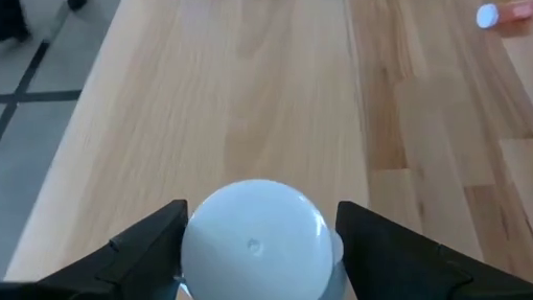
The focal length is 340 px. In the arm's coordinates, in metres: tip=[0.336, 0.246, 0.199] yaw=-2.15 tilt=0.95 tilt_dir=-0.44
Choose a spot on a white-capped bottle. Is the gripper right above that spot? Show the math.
White-capped bottle: at (257, 255)
Going straight down, the gripper lands at: (269, 217)
Offset right in the picture ≈ -0.002 m
Offset up in the picture ≈ -0.018 m
Picture right, in the arm's axes = (cos(yaw), sin(yaw)) = (cos(-2.15), sin(-2.15)) = (-0.547, -0.837)
Picture up, in the arm's axes = (-sin(yaw), cos(yaw)) = (0.837, -0.547)
Move = offset right × picture right + offset up × picture up = -0.002 × (-0.547, -0.837) + (-0.018) × (0.837, -0.547) = (-0.014, 0.012) m
Target = tip + move = (0.336, 0.246) + (-0.014, 0.012) = (0.322, 0.258) m
Length of the move = √((-0.014)² + 0.012²) = 0.018 m
Lined up (within 0.02 m)? 0.018 < 0.02, so yes
